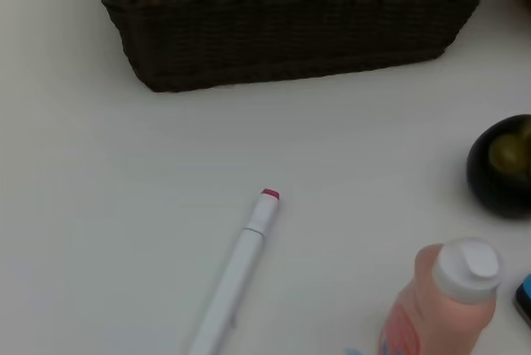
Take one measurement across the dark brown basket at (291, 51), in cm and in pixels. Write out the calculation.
Actual size ≈ 23.3 cm
Opposite edges: (123, 46), (448, 46)
Size in the image = 448 - 123 = 325 px
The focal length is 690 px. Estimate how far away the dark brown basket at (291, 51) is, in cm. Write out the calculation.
Depth = focal length · actual size / size in the image = 690 · 23.3 / 325 = 49.5 cm
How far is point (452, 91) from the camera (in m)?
0.500
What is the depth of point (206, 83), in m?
0.493
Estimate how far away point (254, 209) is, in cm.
42.6
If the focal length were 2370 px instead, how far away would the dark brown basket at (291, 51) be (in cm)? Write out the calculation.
Depth = focal length · actual size / size in the image = 2370 · 23.3 / 325 = 169.9 cm
